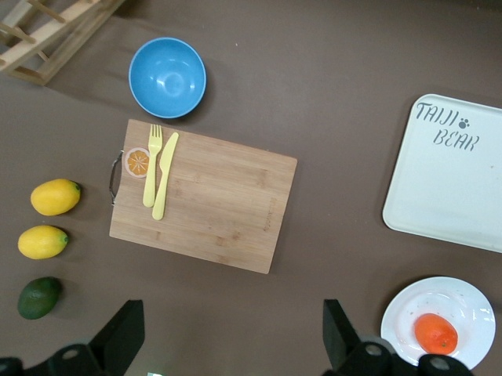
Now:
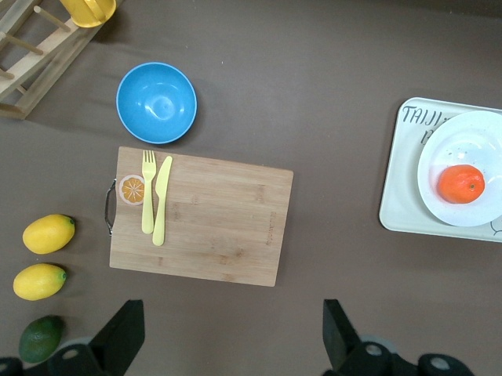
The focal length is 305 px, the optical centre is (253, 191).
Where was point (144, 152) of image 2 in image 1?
[152, 126]
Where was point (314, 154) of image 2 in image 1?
[320, 144]
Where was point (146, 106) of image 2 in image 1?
[157, 81]
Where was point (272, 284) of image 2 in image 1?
[266, 271]
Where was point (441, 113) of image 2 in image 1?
[458, 113]
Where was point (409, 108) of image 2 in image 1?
[423, 105]
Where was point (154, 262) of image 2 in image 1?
[152, 236]
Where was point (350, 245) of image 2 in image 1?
[349, 240]
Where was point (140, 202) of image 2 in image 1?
[144, 175]
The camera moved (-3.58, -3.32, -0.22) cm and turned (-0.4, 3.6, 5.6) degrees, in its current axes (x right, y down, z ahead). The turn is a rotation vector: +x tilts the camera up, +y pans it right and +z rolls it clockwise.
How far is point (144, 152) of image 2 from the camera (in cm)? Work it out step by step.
In image 1: (152, 126)
Lens distortion: small
With the camera's turn undone = (152, 126) rotated by (0.4, -3.6, -5.6) degrees = (124, 134)
Disparity in x = 124 - 144 = -20 px
Pixels from centre = 124 - 253 = -129 px
Depth = (focal length · move right - pixels from centre · move ahead) / disparity = (305 · (-3.58) - (-129) · (-0.22)) / (-20) = (-1091.9 - 28.38) / (-20) = -1120.28 / (-20) = 56.0 cm
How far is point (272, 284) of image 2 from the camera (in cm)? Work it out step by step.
In image 1: (266, 271)
Lens distortion: small
With the camera's turn undone = (266, 271) rotated by (0.4, -3.6, -5.6) degrees = (254, 268)
Disparity in x = 254 - 272 = -18 px
Pixels from centre = 254 - 253 = 1 px
Depth = (focal length · move right - pixels from centre · move ahead) / disparity = (305 · (-3.58) - 1 · (-0.22)) / (-18) = (-1091.9 - (-0.22)) / (-18) = -1091.68 / (-18) = 60.6 cm
